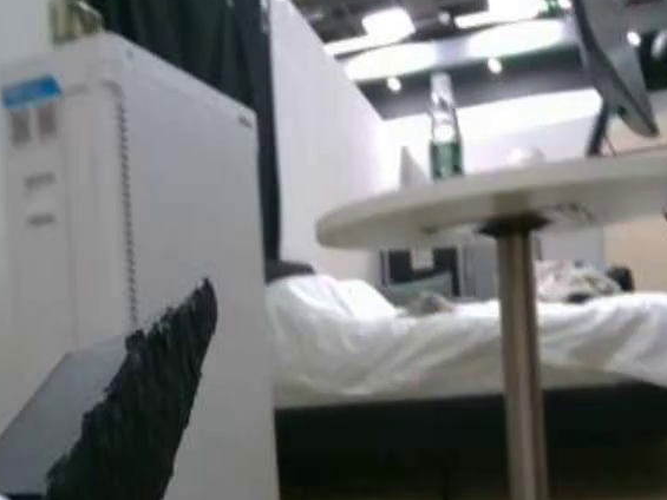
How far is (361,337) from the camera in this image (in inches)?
96.29

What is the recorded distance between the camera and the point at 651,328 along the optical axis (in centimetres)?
203.8

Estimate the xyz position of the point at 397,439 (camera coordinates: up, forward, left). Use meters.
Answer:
(-0.623, 2.465, -0.278)

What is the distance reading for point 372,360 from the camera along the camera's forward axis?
243.6 centimetres

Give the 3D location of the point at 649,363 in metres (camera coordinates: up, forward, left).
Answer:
(-0.323, 2.039, -1.202)

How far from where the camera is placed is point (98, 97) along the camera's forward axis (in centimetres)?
120.8

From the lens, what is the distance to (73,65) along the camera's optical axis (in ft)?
4.056

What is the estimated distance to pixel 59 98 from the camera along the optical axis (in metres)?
1.245

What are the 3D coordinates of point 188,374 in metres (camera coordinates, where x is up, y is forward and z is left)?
(-0.018, 0.113, 0.027)

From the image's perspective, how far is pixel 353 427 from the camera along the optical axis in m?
2.523

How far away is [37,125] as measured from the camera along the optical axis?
1.263 m

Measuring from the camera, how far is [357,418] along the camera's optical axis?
2.518 meters
